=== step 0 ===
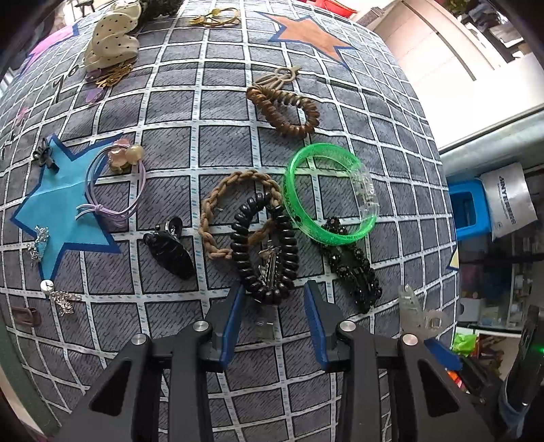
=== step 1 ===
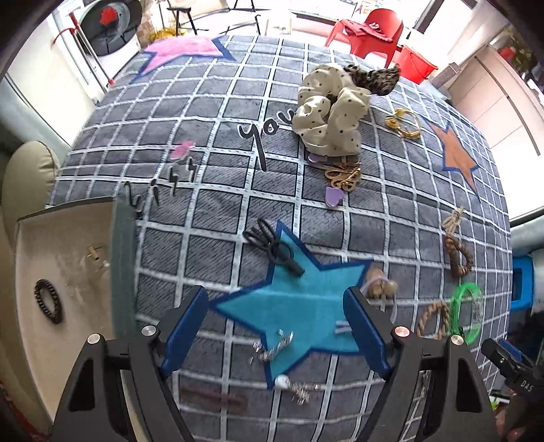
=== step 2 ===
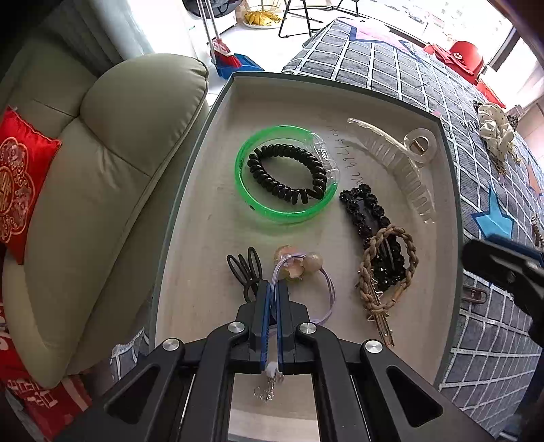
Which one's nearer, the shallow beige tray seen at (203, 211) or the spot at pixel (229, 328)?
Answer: The spot at pixel (229, 328)
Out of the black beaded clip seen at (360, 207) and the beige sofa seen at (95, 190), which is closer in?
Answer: The black beaded clip
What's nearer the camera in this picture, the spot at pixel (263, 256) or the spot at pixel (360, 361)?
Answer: The spot at pixel (360, 361)
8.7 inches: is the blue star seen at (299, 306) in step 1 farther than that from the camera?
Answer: No
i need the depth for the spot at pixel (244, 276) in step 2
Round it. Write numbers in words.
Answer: Six inches
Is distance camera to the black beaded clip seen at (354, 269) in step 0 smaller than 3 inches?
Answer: No
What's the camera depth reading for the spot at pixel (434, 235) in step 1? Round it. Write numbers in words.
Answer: Seven inches
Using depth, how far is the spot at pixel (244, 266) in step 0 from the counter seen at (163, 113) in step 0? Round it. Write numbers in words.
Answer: Five inches
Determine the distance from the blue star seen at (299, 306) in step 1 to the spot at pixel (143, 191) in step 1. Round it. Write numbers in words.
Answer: Seven inches
